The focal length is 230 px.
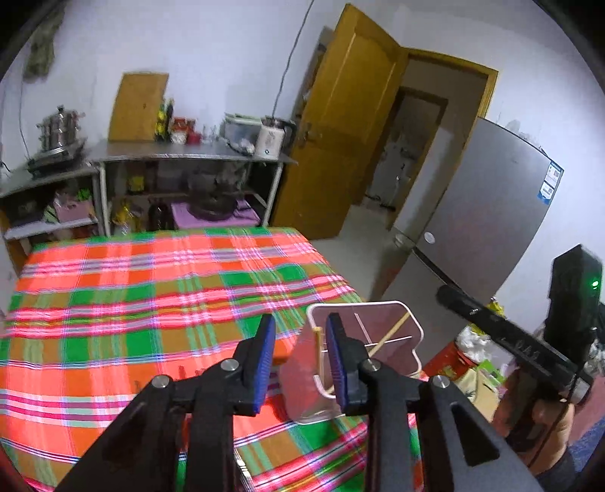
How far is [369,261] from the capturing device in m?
2.102

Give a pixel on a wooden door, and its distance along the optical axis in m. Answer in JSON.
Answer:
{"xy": [340, 132], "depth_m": 1.465}

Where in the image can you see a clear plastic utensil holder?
(397, 333)

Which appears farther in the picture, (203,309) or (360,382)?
(203,309)

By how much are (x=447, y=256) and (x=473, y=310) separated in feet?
3.217

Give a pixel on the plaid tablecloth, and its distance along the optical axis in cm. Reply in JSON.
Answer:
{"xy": [151, 295], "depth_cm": 32.5}

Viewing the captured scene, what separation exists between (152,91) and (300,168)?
1099mm

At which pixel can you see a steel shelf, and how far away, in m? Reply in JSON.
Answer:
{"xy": [188, 155], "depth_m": 0.950}

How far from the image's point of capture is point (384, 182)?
3522 mm

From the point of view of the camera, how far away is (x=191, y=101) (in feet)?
3.545

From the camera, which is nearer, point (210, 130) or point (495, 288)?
point (495, 288)

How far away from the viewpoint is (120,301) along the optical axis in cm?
29.4

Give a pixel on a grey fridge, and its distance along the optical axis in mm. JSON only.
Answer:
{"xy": [483, 211], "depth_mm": 760}

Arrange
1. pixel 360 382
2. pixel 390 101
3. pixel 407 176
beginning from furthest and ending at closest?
pixel 407 176 > pixel 390 101 > pixel 360 382

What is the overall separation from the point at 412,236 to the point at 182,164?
2.625 metres

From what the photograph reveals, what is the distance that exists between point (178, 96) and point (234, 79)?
379mm

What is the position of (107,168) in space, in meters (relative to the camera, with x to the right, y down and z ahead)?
(-1.038, -0.500, 0.872)

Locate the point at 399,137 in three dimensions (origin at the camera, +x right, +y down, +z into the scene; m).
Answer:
(1.566, -1.920, 3.032)

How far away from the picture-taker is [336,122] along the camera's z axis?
138.8 cm

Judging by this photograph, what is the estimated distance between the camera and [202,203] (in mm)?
1277

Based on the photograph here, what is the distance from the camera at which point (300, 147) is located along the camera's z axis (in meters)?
1.377

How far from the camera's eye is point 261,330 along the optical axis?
0.337 ft
